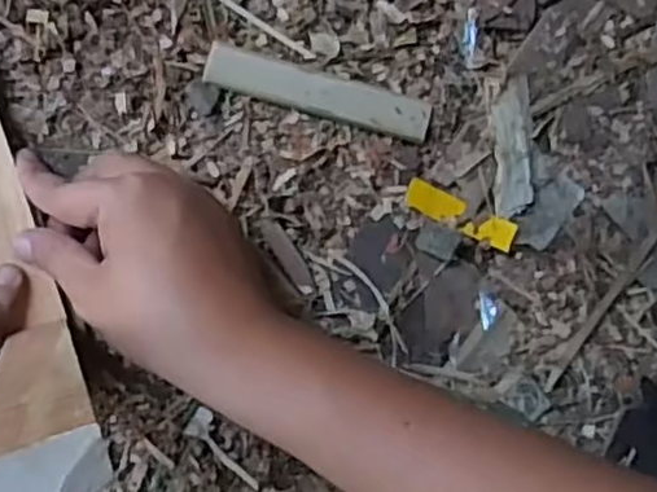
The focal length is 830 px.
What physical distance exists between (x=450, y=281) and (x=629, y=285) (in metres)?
0.107

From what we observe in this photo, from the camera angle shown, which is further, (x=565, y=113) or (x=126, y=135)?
(x=565, y=113)

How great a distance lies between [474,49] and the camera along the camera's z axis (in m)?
0.481

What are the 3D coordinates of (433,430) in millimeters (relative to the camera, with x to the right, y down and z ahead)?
(41, 73, 328)

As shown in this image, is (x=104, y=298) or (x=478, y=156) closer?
(x=104, y=298)

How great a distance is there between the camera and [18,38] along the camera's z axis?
423 millimetres

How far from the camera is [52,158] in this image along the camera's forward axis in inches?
16.96

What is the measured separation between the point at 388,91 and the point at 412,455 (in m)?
0.219

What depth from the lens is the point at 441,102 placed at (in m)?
0.473

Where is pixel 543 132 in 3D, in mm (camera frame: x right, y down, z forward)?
(126, -67, 493)

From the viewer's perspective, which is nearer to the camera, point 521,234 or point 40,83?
point 40,83

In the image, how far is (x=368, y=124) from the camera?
460mm

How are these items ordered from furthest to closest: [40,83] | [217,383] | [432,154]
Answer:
1. [432,154]
2. [40,83]
3. [217,383]

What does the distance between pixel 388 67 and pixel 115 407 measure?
0.239 metres

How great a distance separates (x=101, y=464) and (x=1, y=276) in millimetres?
250

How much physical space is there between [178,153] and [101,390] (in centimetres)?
13.2

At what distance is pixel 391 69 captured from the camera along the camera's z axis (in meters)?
0.472

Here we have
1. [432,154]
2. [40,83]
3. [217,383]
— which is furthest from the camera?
[432,154]

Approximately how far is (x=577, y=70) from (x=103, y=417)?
0.335 metres

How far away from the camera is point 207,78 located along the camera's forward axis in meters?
0.444

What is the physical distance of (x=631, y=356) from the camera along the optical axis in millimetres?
492

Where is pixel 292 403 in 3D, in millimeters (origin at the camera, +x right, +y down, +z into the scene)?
(-15, 63, 331)

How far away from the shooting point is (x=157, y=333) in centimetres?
34.4
